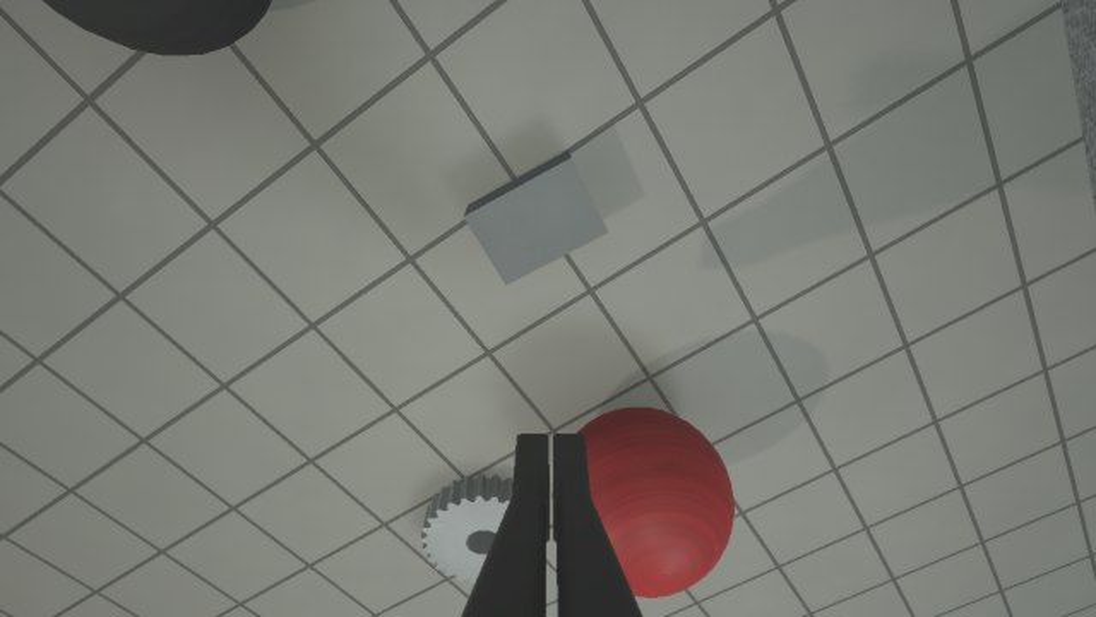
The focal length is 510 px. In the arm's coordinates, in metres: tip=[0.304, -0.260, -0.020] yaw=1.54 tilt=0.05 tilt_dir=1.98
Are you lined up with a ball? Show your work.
Ball: pixel (658, 497)
Where the gripper would land: (542, 333)
Offset right in the picture ≈ 0.035 m
Offset up in the picture ≈ -0.029 m
Picture right, in the arm's axes = (cos(yaw), sin(yaw)) = (cos(1.54), sin(1.54)) = (0.031, 1.000)
Picture up, in the arm's axes = (-sin(yaw), cos(yaw)) = (-1.000, 0.031)
Move = offset right × picture right + offset up × picture up = 0.035 × (0.031, 1.000) + (-0.029) × (-1.000, 0.031) = (0.030, 0.034) m
New position = tip + move = (0.304, -0.260) + (0.030, 0.034) = (0.334, -0.226) m
Distance to move = √(0.030² + 0.034²) = 0.045 m
Lined up (within 0.02 m)? 0.045 ≥ 0.02, so no
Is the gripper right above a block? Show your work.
Block: pixel (535, 218)
Where the gripper would land: (542, 333)
Offset right in the picture ≈ -0.003 m
Offset up in the picture ≈ 0.051 m
Picture right, in the arm's axes = (cos(yaw), sin(yaw)) = (cos(1.54), sin(1.54)) = (0.031, 1.000)
Picture up, in the arm's axes = (-sin(yaw), cos(yaw)) = (-1.000, 0.031)
Move = offset right × picture right + offset up × picture up = -0.003 × (0.031, 1.000) + 0.051 × (-1.000, 0.031) = (-0.051, -0.001) m
New position = tip + move = (0.304, -0.260) + (-0.051, -0.001) = (0.253, -0.261) m
Distance to move = √((-0.051)² + (-0.001)²) = 0.051 m
Lined up (within 0.02 m)? 0.051 ≥ 0.02, so no
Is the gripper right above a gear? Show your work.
Gear: pixel (463, 518)
Where the gripper would land: (542, 333)
Offset right in the picture ≈ -0.035 m
Offset up in the picture ≈ -0.082 m
Picture right, in the arm's axes = (cos(yaw), sin(yaw)) = (cos(1.54), sin(1.54)) = (0.031, 1.000)
Picture up, in the arm's axes = (-sin(yaw), cos(yaw)) = (-1.000, 0.031)
Move = offset right × picture right + offset up × picture up = -0.035 × (0.031, 1.000) + (-0.082) × (-1.000, 0.031) = (0.081, -0.038) m
New position = tip + move = (0.304, -0.260) + (0.081, -0.038) = (0.385, -0.298) m
Distance to move = √(0.081² + (-0.038)²) = 0.089 m
Lined up (within 0.02 m)? 0.089 ≥ 0.02, so no
